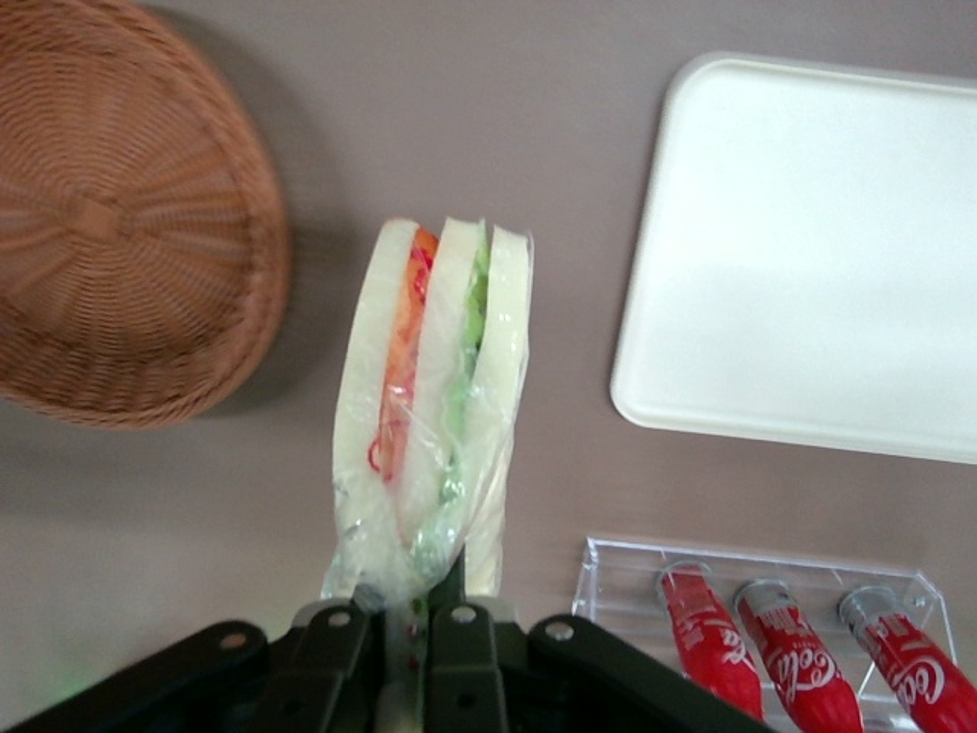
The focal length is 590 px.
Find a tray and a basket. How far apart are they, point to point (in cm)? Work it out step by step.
Tray: pixel (808, 254), depth ~ 43.2 cm
Basket: pixel (122, 214), depth ~ 42.1 cm
Difference in the image plane ~ 49.7 cm
Depth difference = 43.2 - 42.1 = 1.1 cm
Total distance = sqrt(difference in the image plane**2 + depth difference**2) = sqrt(49.7**2 + 1.1**2) = 49.7 cm
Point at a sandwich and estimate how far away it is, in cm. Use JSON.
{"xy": [435, 414], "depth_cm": 13.3}
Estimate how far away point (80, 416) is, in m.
0.439
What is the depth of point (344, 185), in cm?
42.4
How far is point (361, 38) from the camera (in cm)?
39.0
